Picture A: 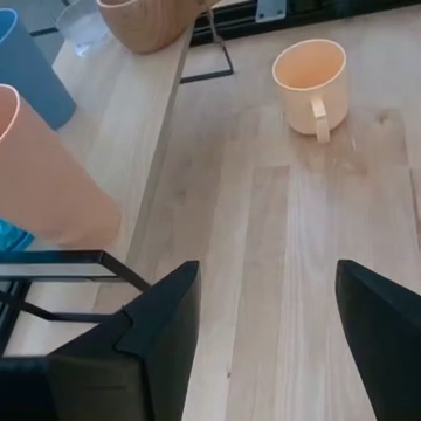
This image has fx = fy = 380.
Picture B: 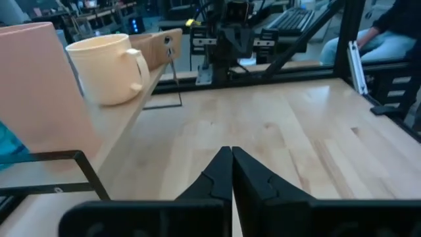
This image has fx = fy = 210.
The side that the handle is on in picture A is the right.
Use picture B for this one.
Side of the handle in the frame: left.
